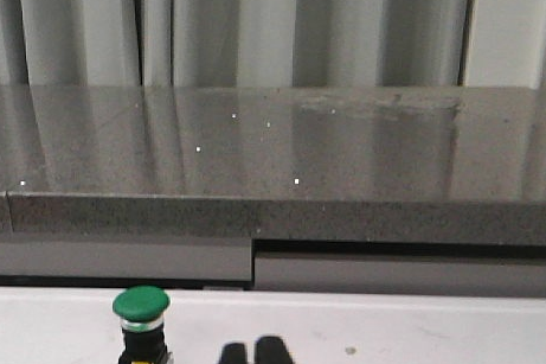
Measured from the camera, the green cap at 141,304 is 0.392m away.
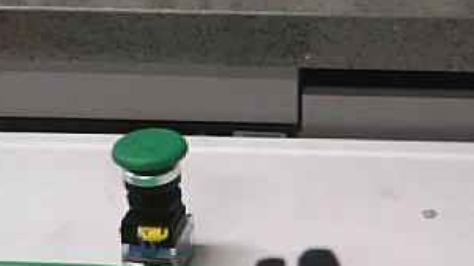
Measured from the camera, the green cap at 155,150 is 0.387m away.
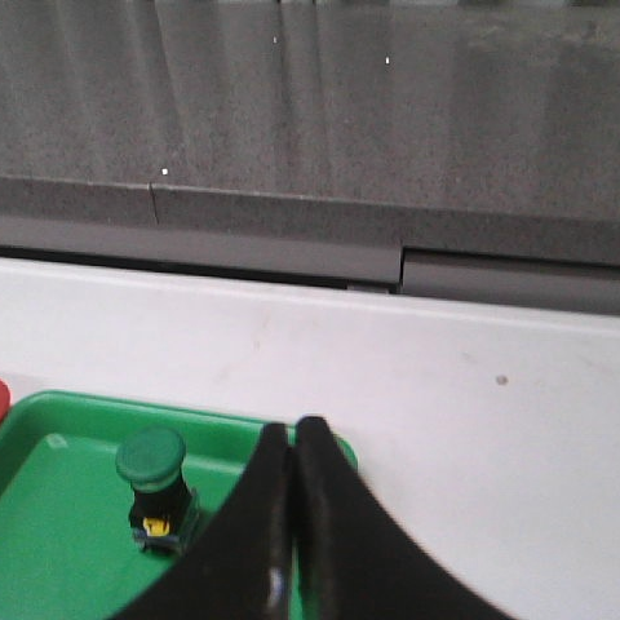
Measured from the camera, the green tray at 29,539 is 0.401m away.
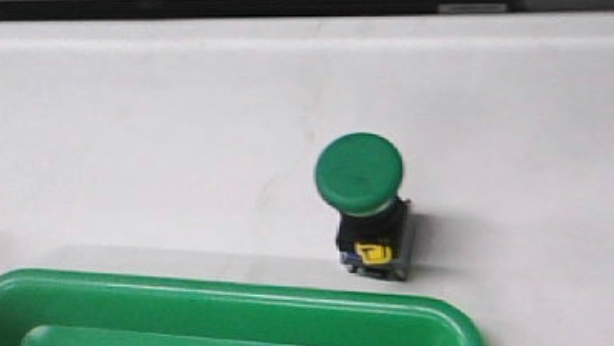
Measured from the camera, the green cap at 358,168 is 0.340m away.
